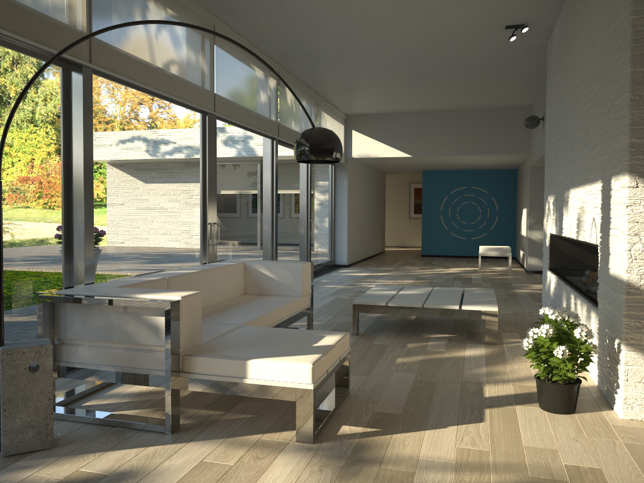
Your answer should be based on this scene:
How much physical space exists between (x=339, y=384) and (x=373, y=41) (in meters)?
4.39

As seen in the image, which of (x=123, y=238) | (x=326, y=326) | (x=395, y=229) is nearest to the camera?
(x=123, y=238)

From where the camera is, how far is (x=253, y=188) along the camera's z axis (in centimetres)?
682

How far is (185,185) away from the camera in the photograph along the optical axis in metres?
5.24

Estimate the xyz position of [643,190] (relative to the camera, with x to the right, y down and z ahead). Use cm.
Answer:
(165, -23, 287)

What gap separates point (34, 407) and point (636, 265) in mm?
2994

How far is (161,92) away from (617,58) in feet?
11.1

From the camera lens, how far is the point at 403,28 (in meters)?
5.94

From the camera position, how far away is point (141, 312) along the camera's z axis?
9.22ft

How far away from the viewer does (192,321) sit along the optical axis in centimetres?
288

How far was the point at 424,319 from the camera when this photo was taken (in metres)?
5.68

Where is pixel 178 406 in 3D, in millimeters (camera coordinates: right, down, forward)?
(-707, 852, 2757)

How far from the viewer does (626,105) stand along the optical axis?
114 inches

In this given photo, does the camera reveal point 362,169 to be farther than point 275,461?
Yes

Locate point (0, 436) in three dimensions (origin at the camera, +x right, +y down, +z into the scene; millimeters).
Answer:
(-1423, 897, 2472)

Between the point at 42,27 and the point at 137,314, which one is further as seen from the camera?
the point at 42,27

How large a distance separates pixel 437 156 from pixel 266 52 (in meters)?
4.90

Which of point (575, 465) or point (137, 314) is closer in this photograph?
point (575, 465)

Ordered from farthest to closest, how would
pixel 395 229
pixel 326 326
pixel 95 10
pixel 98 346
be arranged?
pixel 395 229, pixel 326 326, pixel 95 10, pixel 98 346

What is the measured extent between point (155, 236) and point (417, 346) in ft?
7.84

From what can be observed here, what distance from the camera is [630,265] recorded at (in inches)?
114

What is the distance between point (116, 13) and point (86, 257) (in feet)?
5.93

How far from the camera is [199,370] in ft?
8.99
